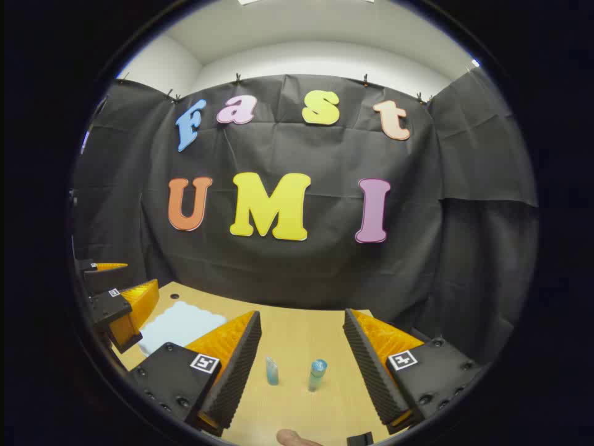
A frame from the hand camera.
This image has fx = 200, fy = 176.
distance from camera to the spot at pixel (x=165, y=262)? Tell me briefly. The depth at the spot at pixel (x=165, y=262) is 98.4 cm.
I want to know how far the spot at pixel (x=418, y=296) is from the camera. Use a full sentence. Measured from the camera, the spot at pixel (x=418, y=296) is 80.5 cm away.
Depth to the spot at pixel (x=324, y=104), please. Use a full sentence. The spot at pixel (x=324, y=104) has a depth from the camera of 85.2 cm.
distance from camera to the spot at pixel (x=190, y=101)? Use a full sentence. The picture puts the spot at pixel (x=190, y=101) at a depth of 95.8 cm.
